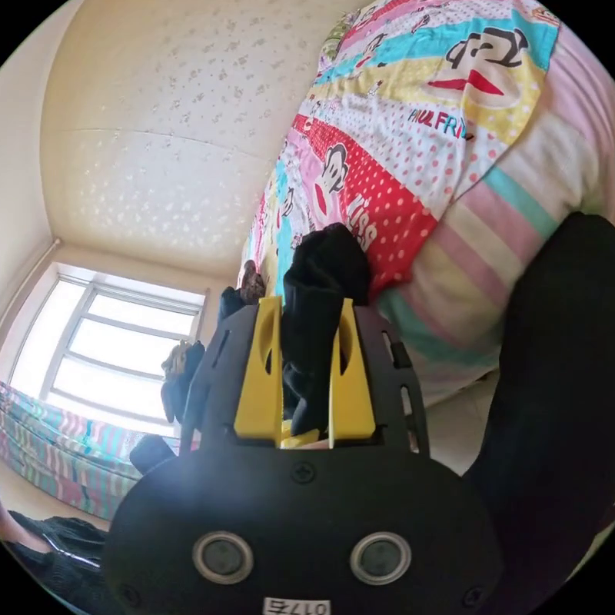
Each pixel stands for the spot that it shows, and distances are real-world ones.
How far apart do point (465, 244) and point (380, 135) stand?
0.969 feet

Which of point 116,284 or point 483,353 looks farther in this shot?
point 116,284

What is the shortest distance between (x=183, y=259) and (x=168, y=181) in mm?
954

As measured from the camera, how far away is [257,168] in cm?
163.0

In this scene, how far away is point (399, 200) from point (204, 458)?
0.291 metres

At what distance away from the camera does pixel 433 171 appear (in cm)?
18.9

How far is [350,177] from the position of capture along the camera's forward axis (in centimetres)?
37.8

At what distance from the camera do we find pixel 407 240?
0.210 metres

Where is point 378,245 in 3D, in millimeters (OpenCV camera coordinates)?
(91, -79, 260)

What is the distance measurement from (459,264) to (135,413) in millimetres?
2331

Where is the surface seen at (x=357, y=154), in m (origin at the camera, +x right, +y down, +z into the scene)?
(0.107, -0.323, 0.381)

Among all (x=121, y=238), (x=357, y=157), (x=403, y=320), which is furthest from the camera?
(x=121, y=238)

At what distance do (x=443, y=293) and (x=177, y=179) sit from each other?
223.1 cm

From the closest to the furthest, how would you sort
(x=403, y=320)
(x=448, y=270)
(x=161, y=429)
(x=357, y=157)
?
(x=448, y=270), (x=403, y=320), (x=357, y=157), (x=161, y=429)

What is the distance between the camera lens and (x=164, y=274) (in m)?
2.185

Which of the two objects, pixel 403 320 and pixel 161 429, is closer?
pixel 403 320

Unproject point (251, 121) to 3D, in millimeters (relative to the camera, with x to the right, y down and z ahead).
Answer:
(-434, -1480, 1294)

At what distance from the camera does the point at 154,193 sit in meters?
1.593

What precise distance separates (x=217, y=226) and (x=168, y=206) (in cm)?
55.1

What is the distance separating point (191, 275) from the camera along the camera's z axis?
235.9 centimetres

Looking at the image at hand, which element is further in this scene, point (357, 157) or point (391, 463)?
point (357, 157)

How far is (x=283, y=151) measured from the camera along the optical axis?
4.759 feet

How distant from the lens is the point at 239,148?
4.800 ft
